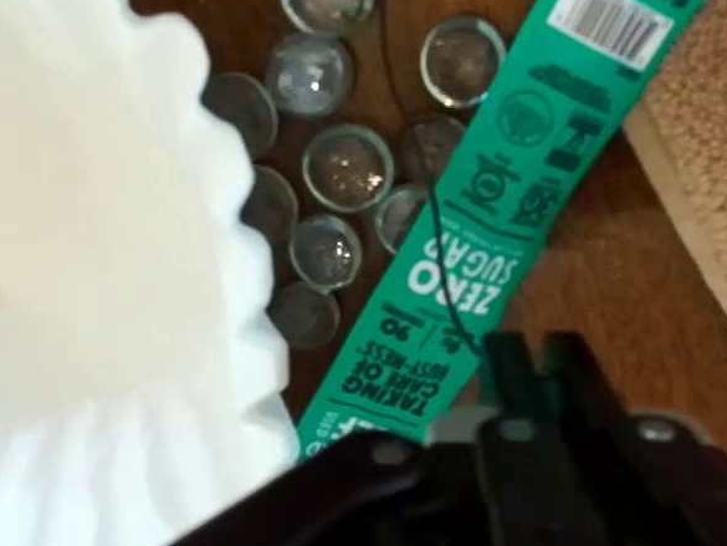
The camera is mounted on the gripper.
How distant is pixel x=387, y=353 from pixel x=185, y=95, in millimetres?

74 mm

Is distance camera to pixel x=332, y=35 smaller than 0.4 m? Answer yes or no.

yes

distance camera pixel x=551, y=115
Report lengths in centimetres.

18.2 cm

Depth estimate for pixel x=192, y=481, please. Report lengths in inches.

7.9 in

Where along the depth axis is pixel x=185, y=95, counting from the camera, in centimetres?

17.1 cm

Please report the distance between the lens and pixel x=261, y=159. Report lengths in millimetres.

221 mm

